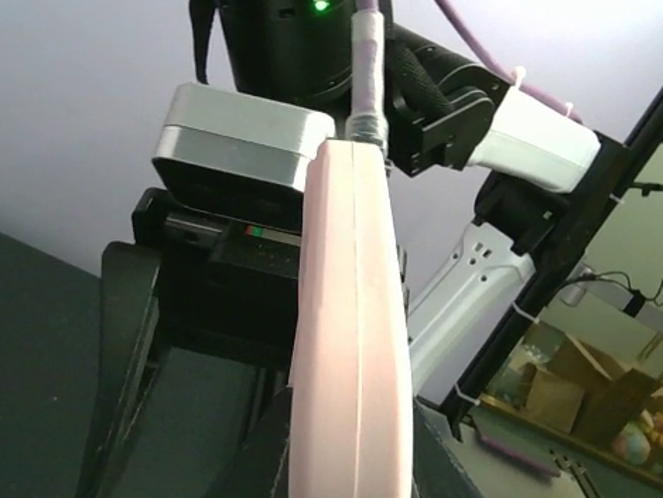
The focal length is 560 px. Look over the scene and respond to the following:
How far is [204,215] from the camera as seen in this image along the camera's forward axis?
202 millimetres

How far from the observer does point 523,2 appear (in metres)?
0.679

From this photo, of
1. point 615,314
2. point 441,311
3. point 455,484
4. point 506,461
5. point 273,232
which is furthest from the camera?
point 615,314

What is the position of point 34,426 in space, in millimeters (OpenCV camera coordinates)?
(-260, 155, 494)

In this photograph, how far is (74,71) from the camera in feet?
2.335

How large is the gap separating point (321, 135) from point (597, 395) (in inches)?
136.64

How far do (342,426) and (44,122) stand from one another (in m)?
0.795

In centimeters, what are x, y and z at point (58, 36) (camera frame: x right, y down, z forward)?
(-34.8, -27.1, 69.6)

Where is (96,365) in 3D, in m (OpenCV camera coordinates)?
(-0.249, 0.124, 0.597)

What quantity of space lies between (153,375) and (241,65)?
12.8 centimetres

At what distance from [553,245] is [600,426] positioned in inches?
127.74

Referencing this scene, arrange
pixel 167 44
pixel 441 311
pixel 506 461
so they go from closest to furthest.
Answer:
pixel 441 311 → pixel 167 44 → pixel 506 461

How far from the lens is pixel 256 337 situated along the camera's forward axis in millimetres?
225

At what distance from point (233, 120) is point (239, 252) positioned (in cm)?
6.1

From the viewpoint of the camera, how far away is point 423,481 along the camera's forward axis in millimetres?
66

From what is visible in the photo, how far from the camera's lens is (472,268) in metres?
0.491

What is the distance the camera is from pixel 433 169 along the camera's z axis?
760 millimetres

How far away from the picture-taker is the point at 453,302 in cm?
49.0

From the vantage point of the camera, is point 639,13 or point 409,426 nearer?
point 409,426

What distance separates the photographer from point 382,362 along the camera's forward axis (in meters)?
0.067

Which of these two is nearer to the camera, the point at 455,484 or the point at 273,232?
the point at 455,484

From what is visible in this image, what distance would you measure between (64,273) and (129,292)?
1.962 feet
